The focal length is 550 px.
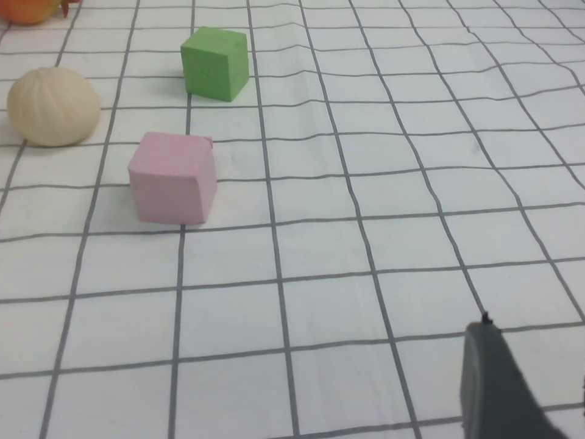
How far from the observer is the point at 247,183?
12.96 inches

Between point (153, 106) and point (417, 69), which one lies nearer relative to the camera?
point (153, 106)

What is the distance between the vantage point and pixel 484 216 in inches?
12.10

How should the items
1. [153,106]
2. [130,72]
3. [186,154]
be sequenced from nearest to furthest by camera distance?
[186,154] < [153,106] < [130,72]

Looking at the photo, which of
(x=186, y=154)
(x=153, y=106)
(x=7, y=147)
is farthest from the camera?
(x=153, y=106)

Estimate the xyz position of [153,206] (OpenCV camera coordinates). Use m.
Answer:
(-0.072, -0.007, 0.295)

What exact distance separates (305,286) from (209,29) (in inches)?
8.59

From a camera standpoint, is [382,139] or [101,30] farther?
[101,30]

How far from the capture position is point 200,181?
0.29 meters

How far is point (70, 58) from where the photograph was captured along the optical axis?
43.9 centimetres

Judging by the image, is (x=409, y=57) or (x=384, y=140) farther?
(x=409, y=57)

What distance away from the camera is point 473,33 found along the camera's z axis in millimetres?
488

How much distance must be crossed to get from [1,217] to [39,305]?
0.235 ft

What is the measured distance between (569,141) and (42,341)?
33.6 centimetres

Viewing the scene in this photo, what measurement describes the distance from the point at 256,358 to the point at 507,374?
0.549 feet

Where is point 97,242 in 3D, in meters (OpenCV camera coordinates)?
(-0.101, 0.012, 0.293)

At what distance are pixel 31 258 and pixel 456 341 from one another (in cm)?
21.1

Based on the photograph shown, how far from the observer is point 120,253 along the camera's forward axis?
11.33 inches

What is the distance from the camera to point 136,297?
26.6cm

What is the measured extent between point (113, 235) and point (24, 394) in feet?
0.30

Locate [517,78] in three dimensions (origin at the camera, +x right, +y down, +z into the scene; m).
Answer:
(0.178, -0.112, 0.430)

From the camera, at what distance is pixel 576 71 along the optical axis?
1.453 ft

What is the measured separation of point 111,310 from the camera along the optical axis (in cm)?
26.1
